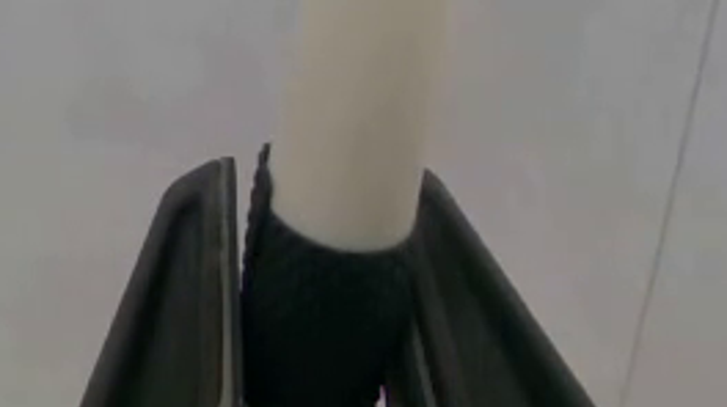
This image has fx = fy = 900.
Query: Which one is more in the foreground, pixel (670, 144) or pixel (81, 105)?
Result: pixel (81, 105)
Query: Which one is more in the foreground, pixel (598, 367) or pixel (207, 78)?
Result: pixel (207, 78)
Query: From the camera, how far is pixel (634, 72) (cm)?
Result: 53.9 cm
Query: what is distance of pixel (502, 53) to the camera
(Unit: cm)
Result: 52.0 cm
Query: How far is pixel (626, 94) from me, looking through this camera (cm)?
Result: 54.4 cm
